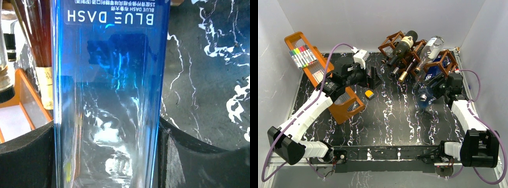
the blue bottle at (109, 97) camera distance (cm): 9.4
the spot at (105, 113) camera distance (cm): 9.5
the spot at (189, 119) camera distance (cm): 24.3
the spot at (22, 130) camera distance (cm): 81.8
